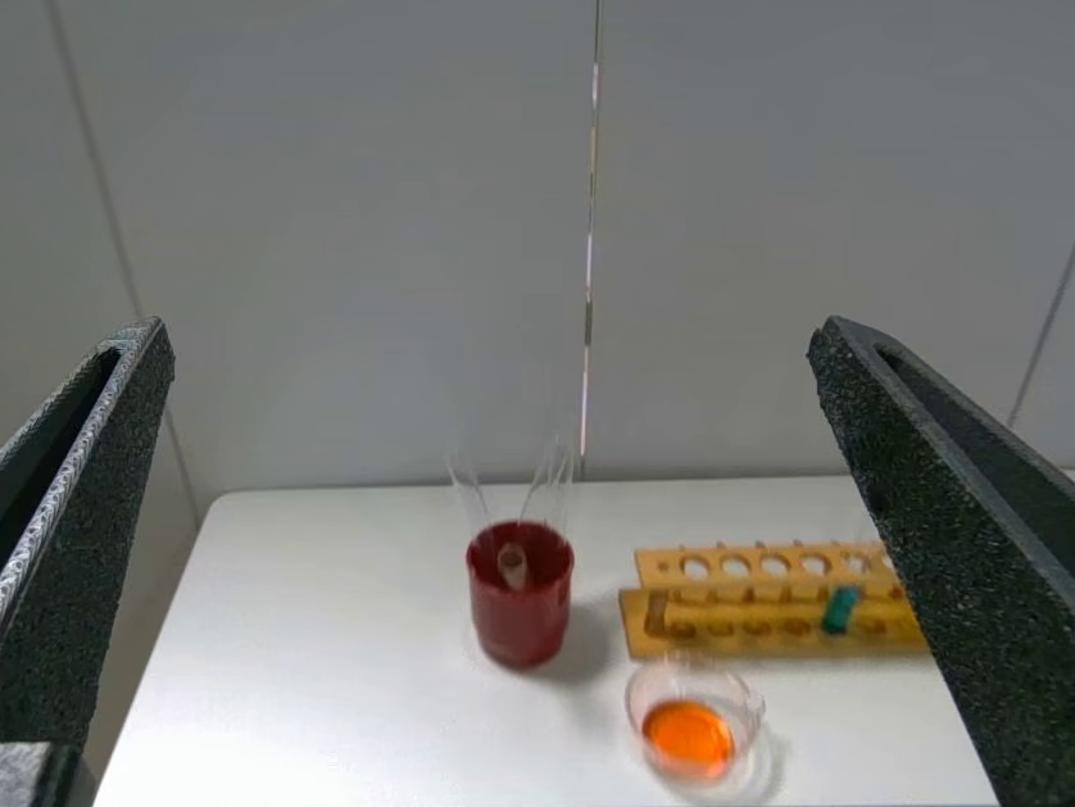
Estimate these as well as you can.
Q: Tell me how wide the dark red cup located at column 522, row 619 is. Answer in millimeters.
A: I'd put it at 73 mm.
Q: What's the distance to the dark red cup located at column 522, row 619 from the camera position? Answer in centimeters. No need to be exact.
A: 61 cm.
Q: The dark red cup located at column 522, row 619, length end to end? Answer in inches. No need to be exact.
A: It measures roughly 4 in.
